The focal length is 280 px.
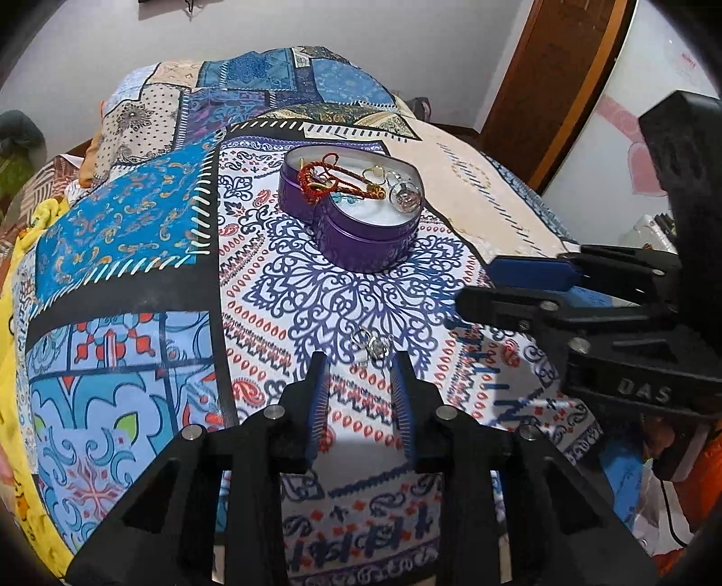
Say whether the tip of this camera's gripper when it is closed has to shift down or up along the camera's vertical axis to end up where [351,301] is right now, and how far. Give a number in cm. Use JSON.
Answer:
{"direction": "up", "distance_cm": 2.9}

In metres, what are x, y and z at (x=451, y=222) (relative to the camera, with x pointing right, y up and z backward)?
(0.071, 0.054, -0.207)

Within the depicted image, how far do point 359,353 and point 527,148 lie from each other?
6.616 ft

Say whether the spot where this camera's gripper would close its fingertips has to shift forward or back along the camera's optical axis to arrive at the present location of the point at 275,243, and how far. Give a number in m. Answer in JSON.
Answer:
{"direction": "forward", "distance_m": 0.035}

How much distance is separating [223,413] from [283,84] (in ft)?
2.377

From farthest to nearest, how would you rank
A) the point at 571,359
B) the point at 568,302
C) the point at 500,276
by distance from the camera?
the point at 500,276 > the point at 568,302 > the point at 571,359

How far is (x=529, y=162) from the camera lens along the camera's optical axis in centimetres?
149.2

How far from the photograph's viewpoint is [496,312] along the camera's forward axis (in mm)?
110

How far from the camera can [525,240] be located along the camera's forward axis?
235 millimetres

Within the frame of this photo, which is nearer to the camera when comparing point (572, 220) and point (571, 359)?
point (571, 359)

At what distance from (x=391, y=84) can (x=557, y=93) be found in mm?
1097

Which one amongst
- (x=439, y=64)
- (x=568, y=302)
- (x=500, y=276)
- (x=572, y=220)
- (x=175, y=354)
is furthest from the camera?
(x=439, y=64)

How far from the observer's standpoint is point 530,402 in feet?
0.377

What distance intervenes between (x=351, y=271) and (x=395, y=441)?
96 millimetres

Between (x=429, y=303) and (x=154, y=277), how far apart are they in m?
0.161

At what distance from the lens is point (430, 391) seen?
89mm

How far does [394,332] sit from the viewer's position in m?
0.143

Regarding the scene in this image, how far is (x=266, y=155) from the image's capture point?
0.216 metres

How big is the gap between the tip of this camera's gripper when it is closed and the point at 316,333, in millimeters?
26

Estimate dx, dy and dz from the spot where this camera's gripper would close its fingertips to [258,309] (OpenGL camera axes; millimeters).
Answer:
(-56, 24, -12)

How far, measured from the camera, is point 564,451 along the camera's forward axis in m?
0.090

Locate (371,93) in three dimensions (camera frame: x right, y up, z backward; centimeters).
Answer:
(2.4, 50.7, -58.4)

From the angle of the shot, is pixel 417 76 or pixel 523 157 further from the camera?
pixel 523 157

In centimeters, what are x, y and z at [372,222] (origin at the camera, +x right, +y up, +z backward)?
(0.5, 3.5, -14.0)

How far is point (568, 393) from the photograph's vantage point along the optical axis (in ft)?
0.206

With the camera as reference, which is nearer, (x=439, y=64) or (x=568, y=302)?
(x=568, y=302)

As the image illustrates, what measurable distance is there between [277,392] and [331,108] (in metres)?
0.326
